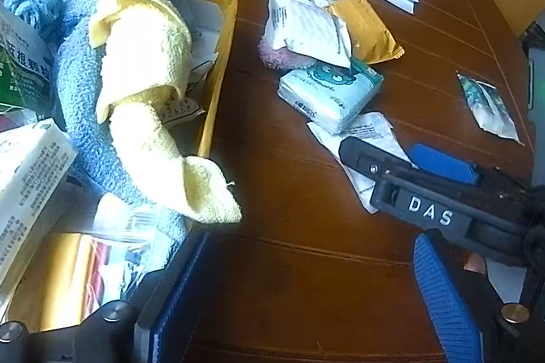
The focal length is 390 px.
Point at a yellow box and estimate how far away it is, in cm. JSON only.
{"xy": [220, 50], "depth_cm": 23.4}
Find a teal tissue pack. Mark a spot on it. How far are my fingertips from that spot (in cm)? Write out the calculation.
Where the fingertips would meet: at (313, 233), depth ≈ 13.1 cm
Teal tissue pack: at (331, 91), depth ≈ 28.1 cm
Forward = object depth − fingertip depth = 28.1 − 13.1 = 15.0 cm
Right of the fingertips ≈ 1.3 cm
Down from the fingertips ≈ -6.4 cm
Straight-line distance = √(forward² + right² + down²) = √(15.0² + 1.3² + (-6.4)²) = 16.4 cm
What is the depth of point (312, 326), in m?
0.195
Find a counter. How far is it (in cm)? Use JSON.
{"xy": [321, 265], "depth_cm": 22.0}
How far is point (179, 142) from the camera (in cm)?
19.2
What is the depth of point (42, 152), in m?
0.126
